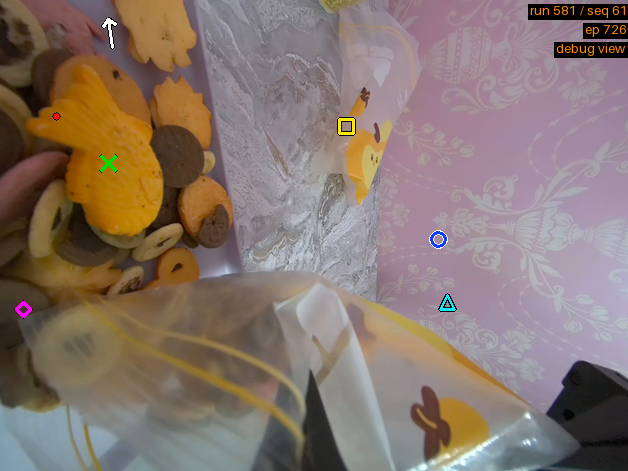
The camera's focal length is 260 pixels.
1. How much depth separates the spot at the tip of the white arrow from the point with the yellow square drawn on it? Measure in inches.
approximately 6.6 inches
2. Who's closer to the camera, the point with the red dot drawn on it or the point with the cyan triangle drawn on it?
the point with the red dot drawn on it
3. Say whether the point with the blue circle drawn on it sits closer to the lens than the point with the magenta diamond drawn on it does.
no
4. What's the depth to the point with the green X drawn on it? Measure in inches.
approximately 3.8 inches
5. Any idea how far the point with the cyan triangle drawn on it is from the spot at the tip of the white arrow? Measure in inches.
approximately 27.0 inches
